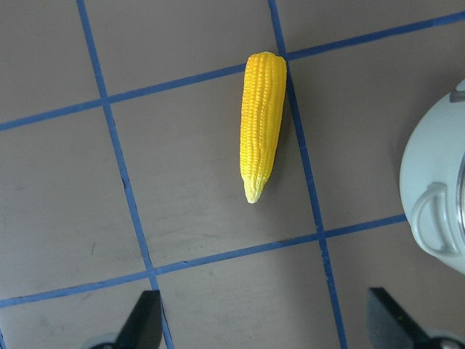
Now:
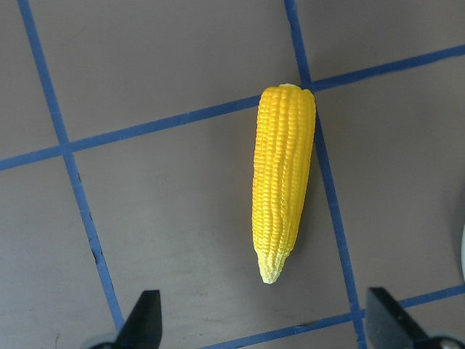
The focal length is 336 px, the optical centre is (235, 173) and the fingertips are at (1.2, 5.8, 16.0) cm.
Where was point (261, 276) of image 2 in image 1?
[246, 197]
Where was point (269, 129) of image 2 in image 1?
[251, 83]
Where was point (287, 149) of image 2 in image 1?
[264, 97]
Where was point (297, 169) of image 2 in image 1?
[271, 112]
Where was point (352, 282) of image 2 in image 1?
[317, 209]
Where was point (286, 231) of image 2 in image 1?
[263, 159]
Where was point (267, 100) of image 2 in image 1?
[250, 63]
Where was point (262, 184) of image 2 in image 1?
[246, 124]
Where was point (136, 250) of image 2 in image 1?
[154, 179]
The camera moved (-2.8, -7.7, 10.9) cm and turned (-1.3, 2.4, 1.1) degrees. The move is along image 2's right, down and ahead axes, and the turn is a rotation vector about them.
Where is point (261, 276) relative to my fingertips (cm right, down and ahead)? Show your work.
Same point in image 1: (246, 197)
Lens distortion: small
With the camera's turn undone = (246, 197) rotated by (1.3, -2.4, -1.1) degrees = (232, 189)
Disparity in y = 189 - 276 = -87 px
Pixels from centre = 189 - 173 = 16 px
Depth = (focal length * move down - pixels from centre * move ahead) / disparity = (336 * (-7.7) - 16 * 10.9) / (-87) = (-2587.2 - 174.4) / (-87) = -2761.6 / (-87) = 31.7 cm
Right of the camera = (x - centre x) * depth / focal length = (261 - 235) * 31.7 / 336 = 2.5 cm
Down from the camera = (y - centre y) * depth / focal length = (276 - 173) * 31.7 / 336 = 9.7 cm
From the fingertips = (right, down, depth) - fingertips = (2.5, 9.7, 31.7) - (1.2, 5.8, 16.0) = (1.3, 3.9, 15.7) cm
Between the fingers? no
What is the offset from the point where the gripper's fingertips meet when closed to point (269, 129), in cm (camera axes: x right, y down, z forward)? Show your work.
Same point in image 1: (251, 83)
Lens distortion: small
With the camera's turn undone = (251, 83) rotated by (1.3, -2.4, -1.1) degrees = (235, 75)
Disparity in y = 75 - 129 = -54 px
Pixels from centre = 75 - 173 = -98 px
Depth = (focal length * move down - pixels from centre * move ahead) / disparity = (336 * (-7.7) - (-98) * 10.9) / (-54) = (-2587.2 - (-1068.2)) / (-54) = -1519 / (-54) = 28.1 cm
Right of the camera = (x - centre x) * depth / focal length = (269 - 235) * 28.1 / 336 = 2.8 cm
Down from the camera = (y - centre y) * depth / focal length = (129 - 173) * 28.1 / 336 = -3.7 cm
From the fingertips = (right, down, depth) - fingertips = (2.8, -3.7, 28.1) - (1.2, 5.8, 16.0) = (1.6, -9.5, 12.1) cm
Between the fingers? no
